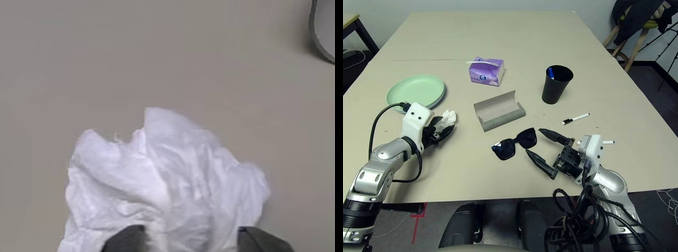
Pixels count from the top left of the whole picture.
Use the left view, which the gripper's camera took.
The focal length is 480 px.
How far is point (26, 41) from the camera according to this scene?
0.216 metres

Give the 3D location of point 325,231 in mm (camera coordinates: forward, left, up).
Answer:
(135, -45, -30)

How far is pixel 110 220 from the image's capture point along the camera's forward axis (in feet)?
0.393

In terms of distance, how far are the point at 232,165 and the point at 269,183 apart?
23 mm

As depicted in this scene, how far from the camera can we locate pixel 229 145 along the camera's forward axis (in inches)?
6.29

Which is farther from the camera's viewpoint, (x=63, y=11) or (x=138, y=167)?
(x=63, y=11)

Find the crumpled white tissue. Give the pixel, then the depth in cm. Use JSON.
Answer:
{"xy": [171, 181], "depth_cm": 12.0}

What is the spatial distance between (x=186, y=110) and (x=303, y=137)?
4.2 centimetres

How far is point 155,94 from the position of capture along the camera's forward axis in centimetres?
18.1

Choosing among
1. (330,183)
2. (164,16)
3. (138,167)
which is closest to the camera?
(138,167)

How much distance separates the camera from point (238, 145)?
0.159 metres

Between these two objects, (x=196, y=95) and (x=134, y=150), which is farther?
(x=196, y=95)

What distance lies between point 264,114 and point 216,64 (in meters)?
0.031

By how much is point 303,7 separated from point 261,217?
3.74 inches

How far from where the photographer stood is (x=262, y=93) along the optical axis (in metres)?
0.172

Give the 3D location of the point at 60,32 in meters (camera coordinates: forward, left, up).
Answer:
(0.215, 0.048, 0.041)

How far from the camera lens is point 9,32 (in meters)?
0.223

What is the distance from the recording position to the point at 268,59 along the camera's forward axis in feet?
0.595
